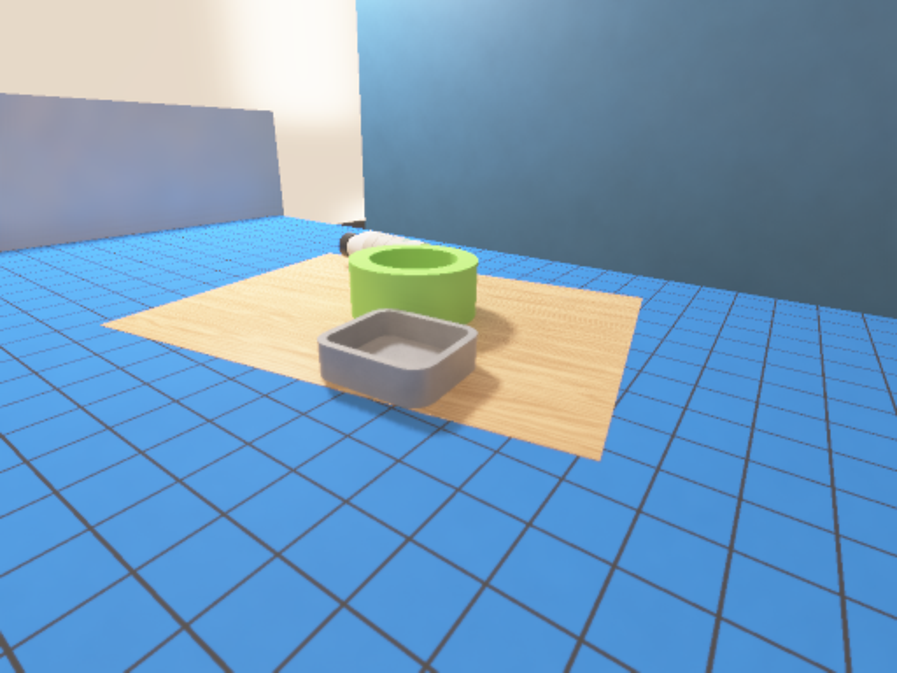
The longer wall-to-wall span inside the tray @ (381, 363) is 74 mm.
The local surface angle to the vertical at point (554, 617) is 90°.
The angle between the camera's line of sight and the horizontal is 23°.
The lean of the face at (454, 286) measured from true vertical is 0°.
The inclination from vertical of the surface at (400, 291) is 0°.
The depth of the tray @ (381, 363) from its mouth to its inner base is 19 mm.
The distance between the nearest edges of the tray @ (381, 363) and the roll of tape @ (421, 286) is 12 mm.
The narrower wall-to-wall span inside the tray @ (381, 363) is 66 mm.
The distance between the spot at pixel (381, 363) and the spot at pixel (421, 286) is 106 mm.
